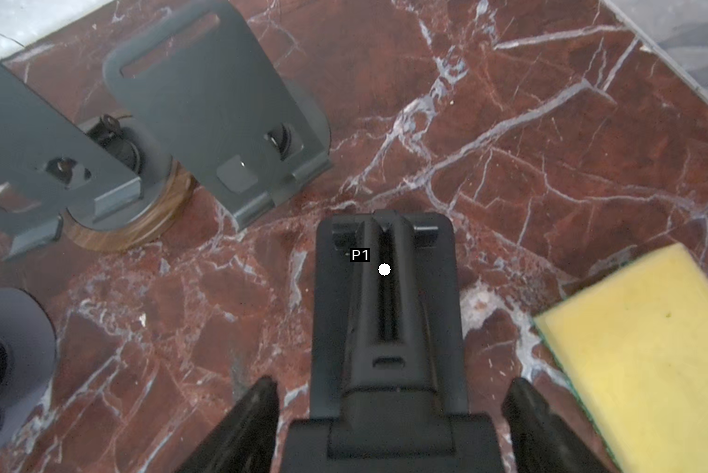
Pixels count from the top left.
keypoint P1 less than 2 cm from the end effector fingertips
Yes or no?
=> No.
